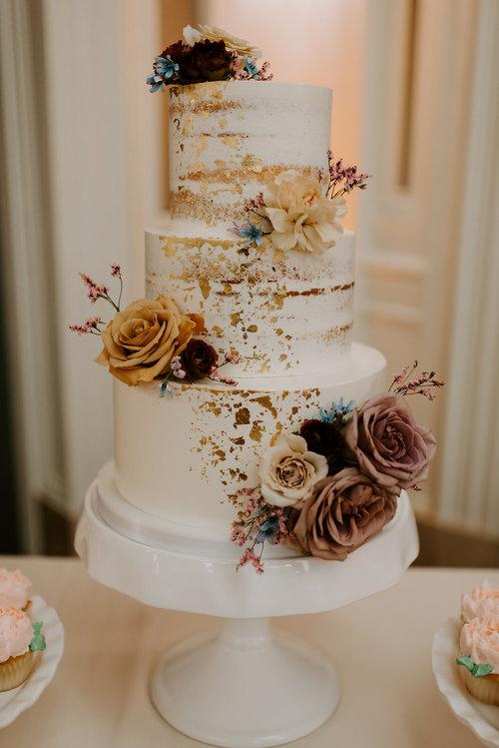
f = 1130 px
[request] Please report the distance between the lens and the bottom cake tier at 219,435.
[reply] The camera sees the bottom cake tier at 219,435 at a depth of 104.7 cm.
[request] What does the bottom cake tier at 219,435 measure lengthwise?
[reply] At full length, the bottom cake tier at 219,435 measures close to 29.1 cm.
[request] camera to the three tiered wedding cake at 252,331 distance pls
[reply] The camera is separated from the three tiered wedding cake at 252,331 by 107.0 cm.
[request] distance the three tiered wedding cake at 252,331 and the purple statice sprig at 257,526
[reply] Between the three tiered wedding cake at 252,331 and the purple statice sprig at 257,526, the distance is 18.4 cm.
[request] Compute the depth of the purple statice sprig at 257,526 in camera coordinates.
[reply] Looking through the camera, the purple statice sprig at 257,526 is about 103.6 cm away.
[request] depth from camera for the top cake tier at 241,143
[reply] The z-distance from the camera to the top cake tier at 241,143 is 106.0 cm.
